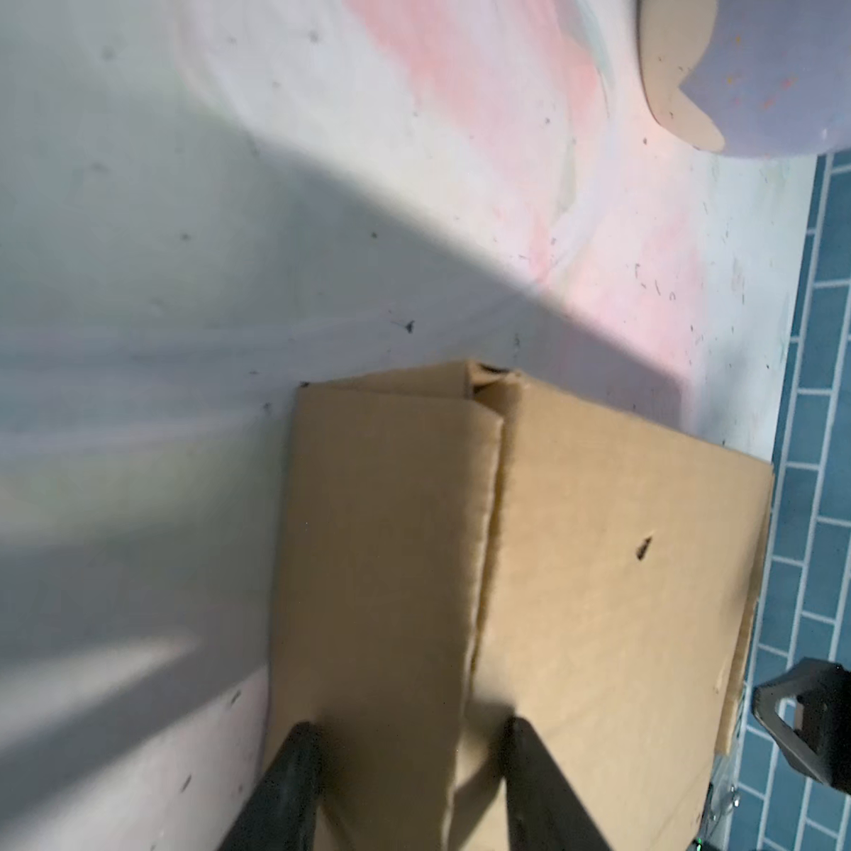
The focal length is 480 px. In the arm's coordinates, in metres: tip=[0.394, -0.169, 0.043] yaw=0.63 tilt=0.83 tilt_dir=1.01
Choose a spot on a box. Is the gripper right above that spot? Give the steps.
Box: at (520, 547)
Spot straight below the gripper: (409, 726)
Offset right in the picture ~ 0.008 m
Offset up in the picture ~ 0.037 m
Picture right, in the arm's axes = (cos(yaw), sin(yaw)) = (cos(0.63), sin(0.63)) = (0.808, 0.589)
Picture up, in the arm's axes = (-sin(yaw), cos(yaw)) = (-0.589, 0.808)
Move = offset right * picture right + offset up * picture up = 0.008 * (0.808, 0.589) + 0.037 * (-0.589, 0.808) = (-0.015, 0.035) m
Target = tip + move = (0.394, -0.169) + (-0.015, 0.035) = (0.379, -0.134) m
Distance to move = sqrt((-0.015)**2 + 0.035**2) = 0.038 m
Lined up (within 0.02 m)? 0.038 >= 0.02, so no
